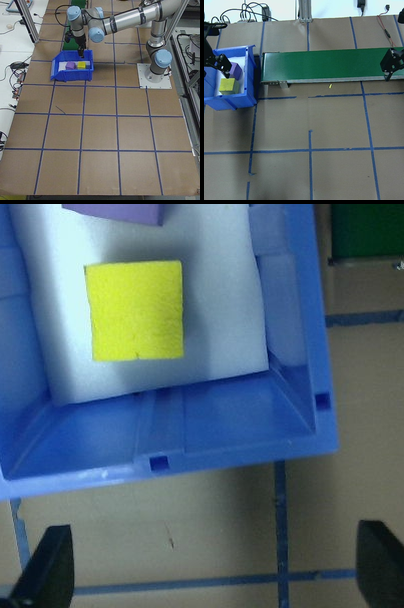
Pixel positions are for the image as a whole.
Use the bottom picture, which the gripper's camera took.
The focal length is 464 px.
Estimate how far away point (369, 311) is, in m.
0.389
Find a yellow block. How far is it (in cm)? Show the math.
Location: (136, 310)
Edges: (133, 262), (137, 358)
Apparent size = √((137 − 133)² + (358 − 262)²) = 96 px
True size ≈ 6.3 cm
Depth = focal length × true size ÷ apparent size = 464 × 6.3 ÷ 96 = 30.4 cm
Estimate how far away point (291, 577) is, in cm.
45.3
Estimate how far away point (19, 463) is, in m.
0.295
